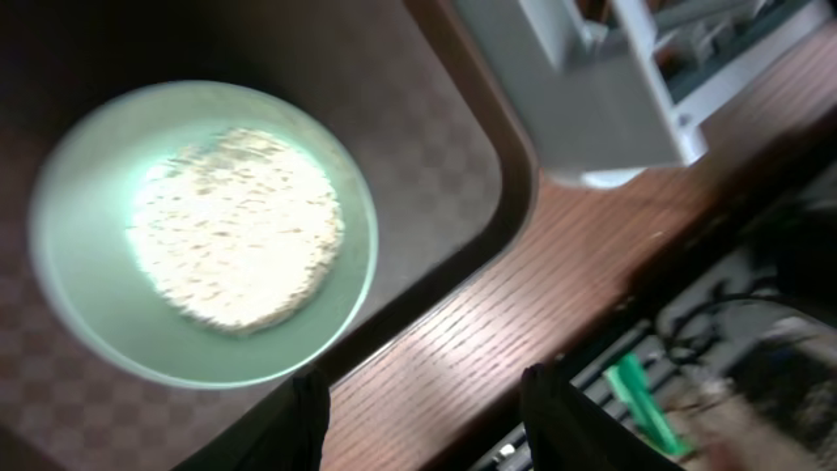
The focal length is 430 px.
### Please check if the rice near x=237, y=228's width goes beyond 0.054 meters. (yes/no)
Yes.

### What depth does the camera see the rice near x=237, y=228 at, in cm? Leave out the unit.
19.7

